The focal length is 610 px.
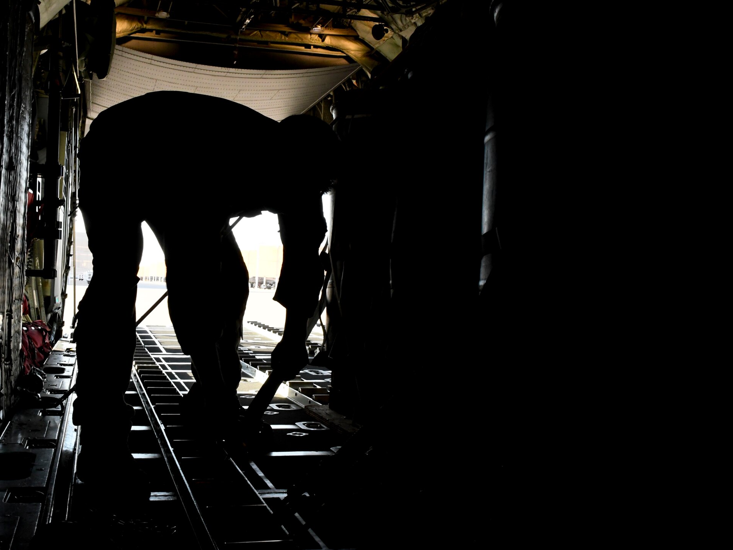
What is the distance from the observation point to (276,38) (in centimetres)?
921

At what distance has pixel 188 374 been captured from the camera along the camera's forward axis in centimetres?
530

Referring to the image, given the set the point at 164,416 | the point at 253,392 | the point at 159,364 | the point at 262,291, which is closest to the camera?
the point at 164,416

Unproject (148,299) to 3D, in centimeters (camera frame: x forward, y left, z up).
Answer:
(1972, 707, -80)

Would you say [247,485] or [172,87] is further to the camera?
[172,87]

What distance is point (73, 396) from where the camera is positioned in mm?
3966

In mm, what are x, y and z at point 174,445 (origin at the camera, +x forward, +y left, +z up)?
(2745, 864, -769)

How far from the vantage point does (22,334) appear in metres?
4.43

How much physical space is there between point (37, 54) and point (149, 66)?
7.93 feet

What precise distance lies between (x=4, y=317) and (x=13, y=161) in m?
0.78

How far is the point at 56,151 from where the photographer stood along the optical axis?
13.2ft

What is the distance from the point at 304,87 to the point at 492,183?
818 centimetres

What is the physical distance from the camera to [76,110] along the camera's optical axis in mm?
8354

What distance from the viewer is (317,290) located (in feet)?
8.03

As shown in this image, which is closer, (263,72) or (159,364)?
(159,364)

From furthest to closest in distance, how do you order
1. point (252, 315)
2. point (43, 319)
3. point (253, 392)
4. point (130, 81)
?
point (252, 315)
point (130, 81)
point (43, 319)
point (253, 392)

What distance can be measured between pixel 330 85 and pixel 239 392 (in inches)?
266

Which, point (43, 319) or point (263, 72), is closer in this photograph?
point (43, 319)

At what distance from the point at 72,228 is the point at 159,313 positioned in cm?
733

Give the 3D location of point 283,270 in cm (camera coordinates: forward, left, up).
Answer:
(244, 33, 2)

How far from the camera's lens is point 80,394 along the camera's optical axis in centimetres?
213

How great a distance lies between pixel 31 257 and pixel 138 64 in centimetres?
298

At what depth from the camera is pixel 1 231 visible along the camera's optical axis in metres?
2.83
